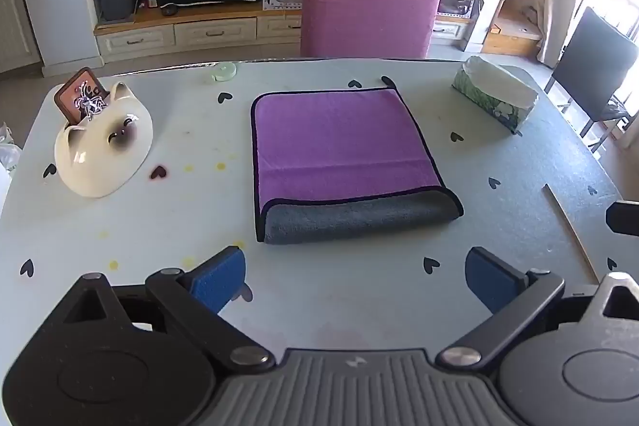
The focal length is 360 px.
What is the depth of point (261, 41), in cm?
197.7
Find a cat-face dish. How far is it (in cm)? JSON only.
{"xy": [103, 148], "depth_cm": 40.5}
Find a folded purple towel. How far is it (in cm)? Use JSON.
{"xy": [341, 148], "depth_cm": 58.5}
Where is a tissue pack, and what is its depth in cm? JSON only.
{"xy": [495, 98], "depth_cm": 67.6}
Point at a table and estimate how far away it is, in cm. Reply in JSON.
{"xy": [173, 225], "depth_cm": 44.2}
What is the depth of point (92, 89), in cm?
42.0
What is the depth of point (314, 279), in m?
0.436
